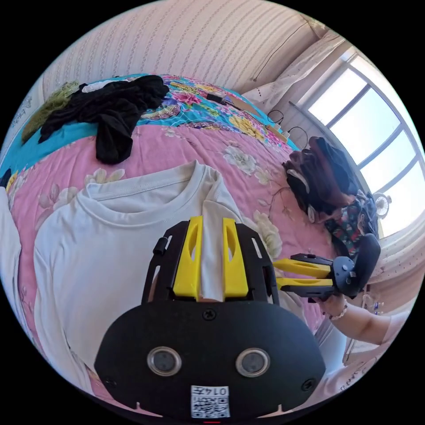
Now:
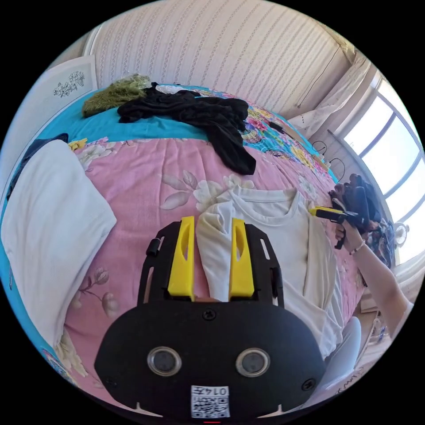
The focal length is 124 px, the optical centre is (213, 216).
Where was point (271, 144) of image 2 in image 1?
[195, 115]
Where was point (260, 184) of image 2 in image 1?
[135, 170]
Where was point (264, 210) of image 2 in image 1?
[131, 204]
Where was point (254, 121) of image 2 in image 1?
[184, 96]
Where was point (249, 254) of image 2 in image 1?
moved
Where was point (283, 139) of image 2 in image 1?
[222, 110]
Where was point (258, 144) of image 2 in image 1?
[172, 118]
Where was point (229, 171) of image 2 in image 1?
[96, 167]
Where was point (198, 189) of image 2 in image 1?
[57, 201]
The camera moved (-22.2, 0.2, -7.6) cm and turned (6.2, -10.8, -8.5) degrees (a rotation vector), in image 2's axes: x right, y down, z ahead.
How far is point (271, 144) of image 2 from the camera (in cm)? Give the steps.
In image 1: (195, 115)
Lens distortion: too large to triangulate
Depth: about 52.2 cm
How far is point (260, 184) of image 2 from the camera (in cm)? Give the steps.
In image 1: (135, 170)
Lens distortion: too large to triangulate
Depth: about 31.4 cm
